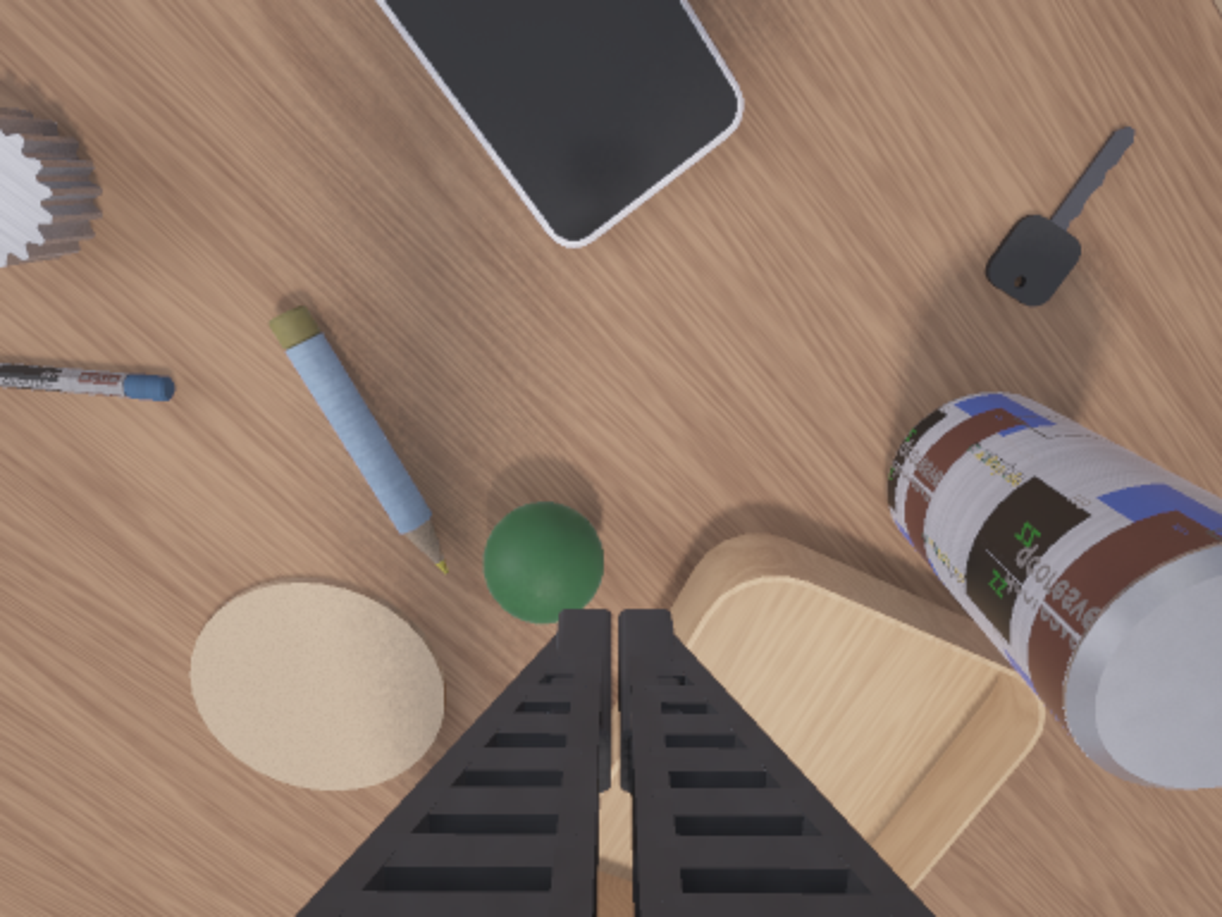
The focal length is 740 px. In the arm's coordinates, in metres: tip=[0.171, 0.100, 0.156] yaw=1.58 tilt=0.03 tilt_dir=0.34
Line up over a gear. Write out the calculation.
Gear: pixel (41, 192)
Spot straight below the gripper: (610, 375)
Offset right in the picture ≈ -0.165 m
Offset up in the picture ≈ 0.061 m
Picture right, in the arm's axes = (cos(yaw), sin(yaw)) = (cos(1.58), sin(1.58)) = (-0.009, 1.000)
Picture up, in the arm's axes = (-sin(yaw), cos(yaw)) = (-1.000, -0.009)
Move = offset right · picture right + offset up · picture up = -0.165 · (-0.009, 1.000) + 0.061 · (-1.000, -0.009) = (-0.060, -0.166) m
Target = tip + move = (0.171, 0.100) + (-0.060, -0.166) = (0.111, -0.066) m
Distance to move = √((-0.060)² + (-0.166)²) = 0.177 m
Lined up already (within 0.02 m)? 0.177 ≥ 0.02, so no
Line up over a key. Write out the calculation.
Key: pixel (1048, 239)
Spot straight below the gripper: (610, 375)
Offset right in the picture ≈ 0.143 m
Offset up in the picture ≈ 0.047 m
Picture right, in the arm's axes = (cos(yaw), sin(yaw)) = (cos(1.58), sin(1.58)) = (-0.009, 1.000)
Picture up, in the arm's axes = (-sin(yaw), cos(yaw)) = (-1.000, -0.009)
Move = offset right · picture right + offset up · picture up = 0.143 · (-0.009, 1.000) + 0.047 · (-1.000, -0.009) = (-0.048, 0.143) m
Target = tip + move = (0.171, 0.100) + (-0.048, 0.143) = (0.123, 0.243) m
Distance to move = √((-0.048)² + 0.143²) = 0.151 m
Lined up already (within 0.02 m)? 0.151 ≥ 0.02, so no
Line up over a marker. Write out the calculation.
Marker: pixel (356, 428)
Spot straight below the gripper: (610, 375)
Offset right in the picture ≈ -0.086 m
Offset up in the picture ≈ -0.016 m
Picture right, in the arm's axes = (cos(yaw), sin(yaw)) = (cos(1.58), sin(1.58)) = (-0.009, 1.000)
Picture up, in the arm's axes = (-sin(yaw), cos(yaw)) = (-1.000, -0.009)
Move = offset right · picture right + offset up · picture up = -0.086 · (-0.009, 1.000) + (-0.016) · (-1.000, -0.009) = (0.017, -0.086) m
Target = tip + move = (0.171, 0.100) + (0.017, -0.086) = (0.188, 0.014) m
Distance to move = √(0.017² + (-0.086)²) = 0.088 m
Lined up already (within 0.02 m)? 0.088 ≥ 0.02, so no
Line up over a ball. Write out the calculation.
Ball: pixel (542, 562)
Spot straight below the gripper: (610, 375)
Offset right in the picture ≈ -0.021 m
Offset up in the picture ≈ -0.052 m
Picture right, in the arm's axes = (cos(yaw), sin(yaw)) = (cos(1.58), sin(1.58)) = (-0.009, 1.000)
Picture up, in the arm's axes = (-sin(yaw), cos(yaw)) = (-1.000, -0.009)
Move = offset right · picture right + offset up · picture up = -0.021 · (-0.009, 1.000) + (-0.052) · (-1.000, -0.009) = (0.052, -0.021) m
Target = tip + move = (0.171, 0.100) + (0.052, -0.021) = (0.223, 0.079) m
Distance to move = √(0.052² + (-0.021)²) = 0.056 m
Lined up already (within 0.02 m)? 0.056 ≥ 0.02, so no
